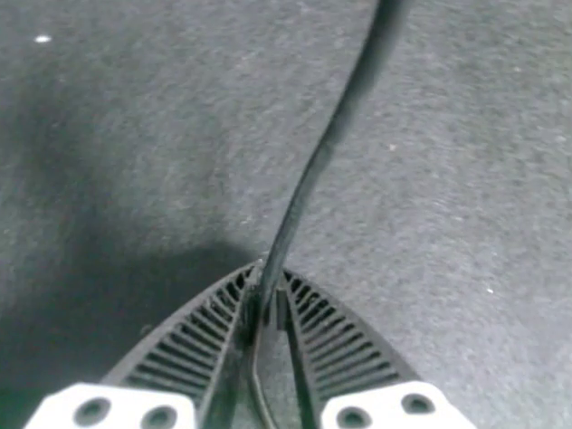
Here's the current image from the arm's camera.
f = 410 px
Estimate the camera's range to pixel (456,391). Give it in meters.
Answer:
0.138
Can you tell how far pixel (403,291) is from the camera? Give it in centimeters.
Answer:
14.3
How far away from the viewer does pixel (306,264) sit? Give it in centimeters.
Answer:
14.5
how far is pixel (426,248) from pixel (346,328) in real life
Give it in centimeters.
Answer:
6.2
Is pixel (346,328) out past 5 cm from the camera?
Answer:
yes
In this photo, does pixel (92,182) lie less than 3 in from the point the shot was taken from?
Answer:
no
